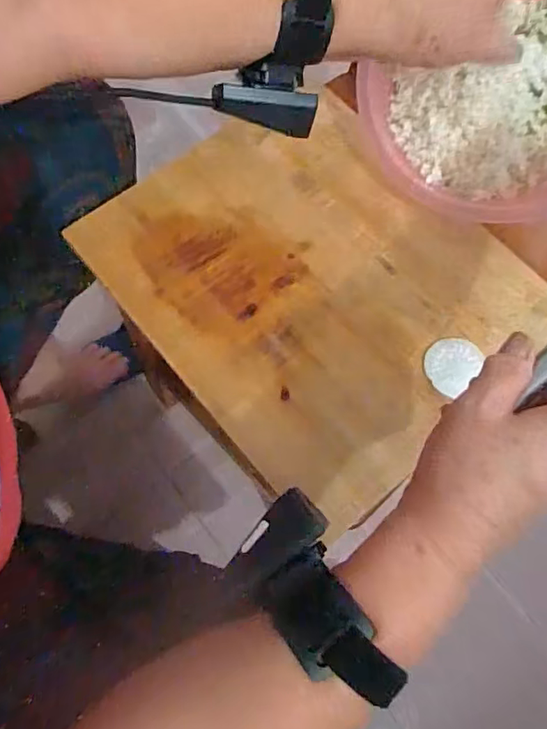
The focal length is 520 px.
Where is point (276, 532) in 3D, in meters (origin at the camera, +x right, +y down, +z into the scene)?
(0.002, 0.091, 0.276)

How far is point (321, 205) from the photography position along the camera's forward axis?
19.21 inches

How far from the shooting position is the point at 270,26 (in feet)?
1.039

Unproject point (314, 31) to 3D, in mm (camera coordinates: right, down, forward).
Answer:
(25, -207, 325)

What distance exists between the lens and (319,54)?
13.35 inches

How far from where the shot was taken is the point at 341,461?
39.3 cm

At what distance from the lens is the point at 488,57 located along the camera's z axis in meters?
0.374

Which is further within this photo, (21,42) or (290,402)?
(290,402)

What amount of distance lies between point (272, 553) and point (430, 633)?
8.3cm

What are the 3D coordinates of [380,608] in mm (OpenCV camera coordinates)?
(48, 110, 231)

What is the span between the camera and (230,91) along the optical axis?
34.6 cm

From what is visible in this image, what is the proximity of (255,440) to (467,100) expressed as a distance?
1.141 feet

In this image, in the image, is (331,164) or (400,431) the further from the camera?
(331,164)

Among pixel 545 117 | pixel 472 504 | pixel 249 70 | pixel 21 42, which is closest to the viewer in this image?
pixel 472 504

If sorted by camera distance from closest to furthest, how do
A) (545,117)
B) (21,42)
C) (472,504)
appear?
(472,504) < (21,42) < (545,117)

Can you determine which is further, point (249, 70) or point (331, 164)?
point (331, 164)

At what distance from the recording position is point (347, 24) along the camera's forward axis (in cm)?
32.8

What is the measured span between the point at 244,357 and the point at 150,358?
0.490 metres

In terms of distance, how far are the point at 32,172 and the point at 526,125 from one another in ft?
1.497

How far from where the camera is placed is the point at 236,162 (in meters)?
0.504

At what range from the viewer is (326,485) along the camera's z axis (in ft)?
1.250

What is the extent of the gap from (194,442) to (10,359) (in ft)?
1.269

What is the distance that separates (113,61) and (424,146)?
0.297 metres
